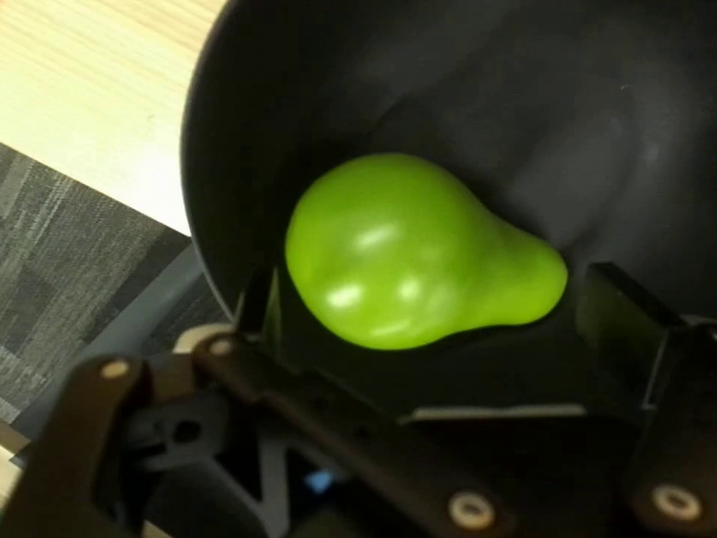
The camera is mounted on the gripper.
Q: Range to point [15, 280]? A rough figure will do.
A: ~1.45m.
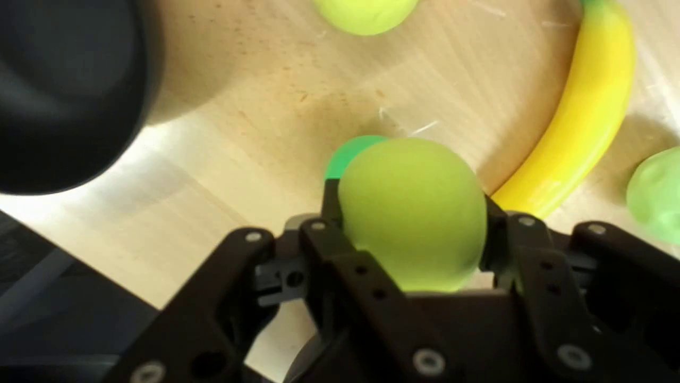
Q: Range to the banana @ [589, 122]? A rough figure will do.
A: ~0.23m.
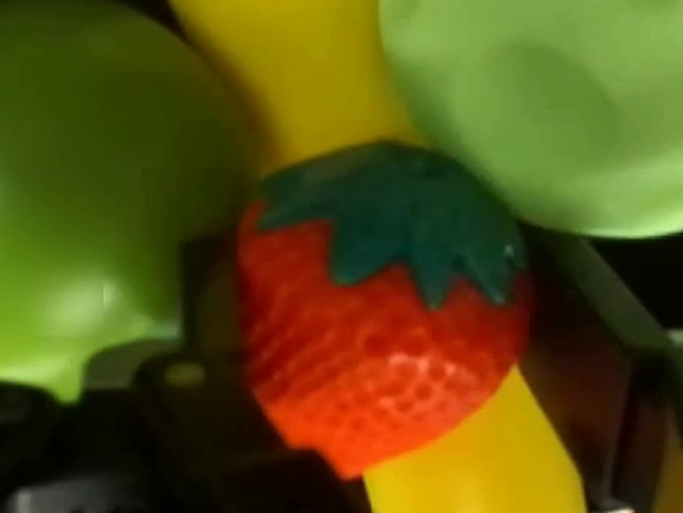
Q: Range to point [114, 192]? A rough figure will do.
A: ~0.16m.
